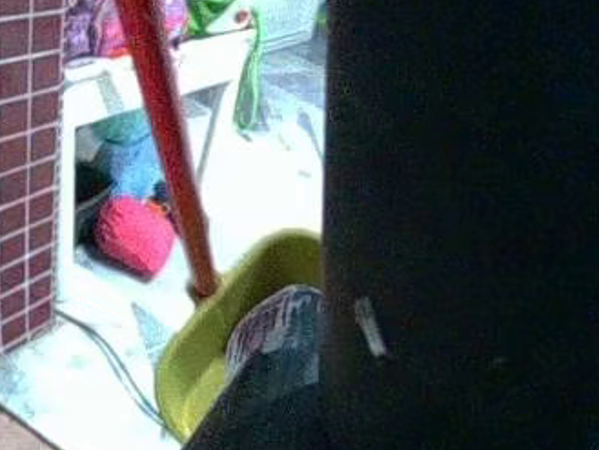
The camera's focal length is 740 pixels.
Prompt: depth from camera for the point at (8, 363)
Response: The camera is 109 centimetres from the point at (8, 363).

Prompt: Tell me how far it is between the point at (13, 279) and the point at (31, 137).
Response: Straight line: 21 centimetres.

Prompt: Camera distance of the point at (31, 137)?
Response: Its depth is about 96 centimetres.

